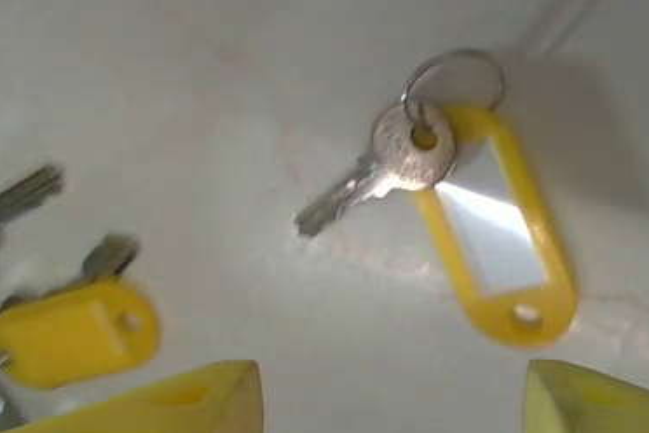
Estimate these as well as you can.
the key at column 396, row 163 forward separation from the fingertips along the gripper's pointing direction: 5 cm
